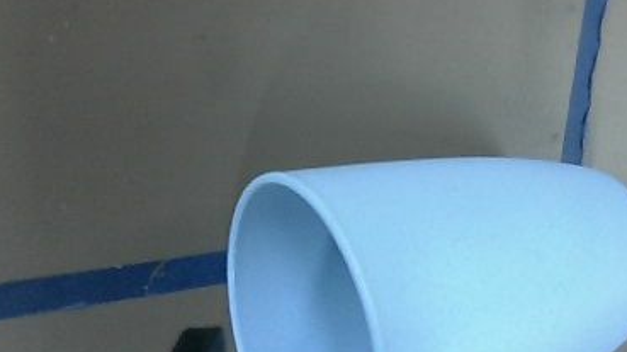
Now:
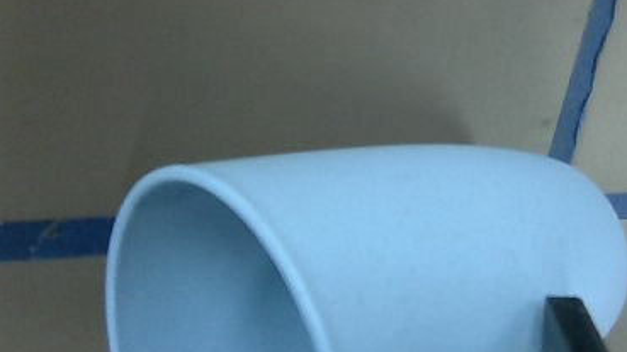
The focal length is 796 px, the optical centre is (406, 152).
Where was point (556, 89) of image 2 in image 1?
[560, 107]
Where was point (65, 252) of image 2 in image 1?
[171, 287]
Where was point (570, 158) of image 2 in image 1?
[580, 166]
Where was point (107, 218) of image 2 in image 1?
[204, 253]
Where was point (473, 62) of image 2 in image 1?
[486, 92]
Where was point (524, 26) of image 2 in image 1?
[525, 57]
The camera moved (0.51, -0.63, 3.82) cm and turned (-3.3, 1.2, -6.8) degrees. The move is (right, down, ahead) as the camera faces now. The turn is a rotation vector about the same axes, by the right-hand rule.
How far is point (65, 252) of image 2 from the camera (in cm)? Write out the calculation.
Match in image 1: (171, 287)
Lens distortion: small
With the camera's turn undone = (171, 287) rotated by (3.3, -1.2, 6.8) degrees = (143, 211)
Shift in x = 143 - 65 = 78 px
Pixels from centre = 143 - 406 = -263 px
Depth = (focal length * move right - pixels from centre * move ahead) / shift = (796 * 0.51 - (-263) * 3.82) / 78 = (405.96 - (-1004.66)) / 78 = 1410.62 / 78 = 18.1 cm
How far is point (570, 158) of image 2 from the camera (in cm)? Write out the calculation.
Match in image 1: (580, 166)
Lens distortion: small
With the camera's turn undone = (580, 166) rotated by (3.3, -1.2, 6.8) degrees = (562, 140)
Shift in y = 140 - 158 = -18 px
Pixels from centre = 140 - 152 = -12 px
Depth = (focal length * move down - pixels from centre * move ahead) / shift = (796 * (-0.63) - (-12) * 3.82) / (-18) = (-501.48 - (-45.84)) / (-18) = -455.64 / (-18) = 25.3 cm
